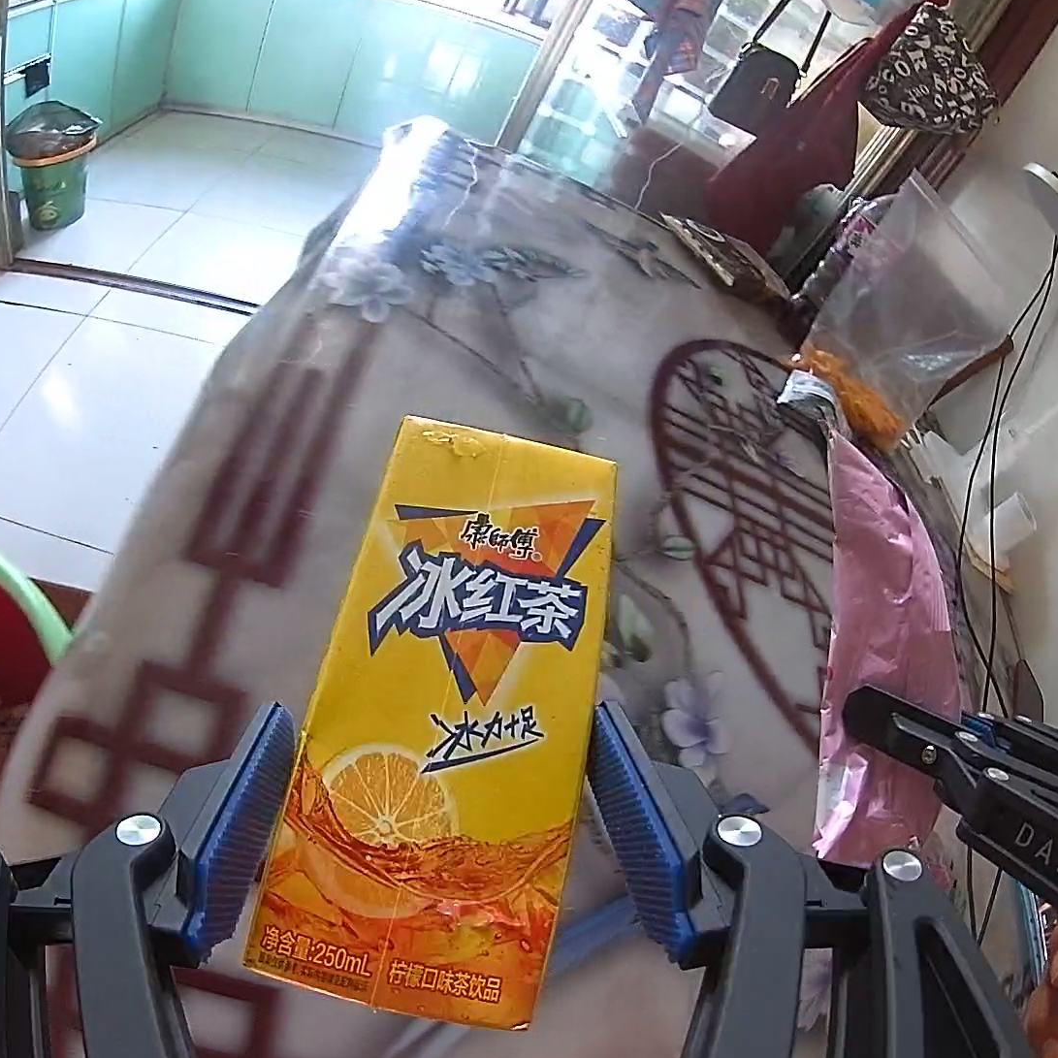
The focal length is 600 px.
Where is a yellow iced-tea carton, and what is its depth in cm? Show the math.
Position in the image: (449, 689)
Endpoints: (315, 686), (585, 761)
Apparent size = √((585 - 315)² + (761 - 686)²) = 280 px
Actual size ≈ 5.5 cm
Distance from the camera = focal length × actual size / apparent size = 600 × 5.5 / 280 = 11.8 cm
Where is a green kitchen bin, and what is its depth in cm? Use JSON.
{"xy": [51, 167], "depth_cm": 113.2}
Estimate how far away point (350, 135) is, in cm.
205.3
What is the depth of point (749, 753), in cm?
25.9
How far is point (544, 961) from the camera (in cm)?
9.1
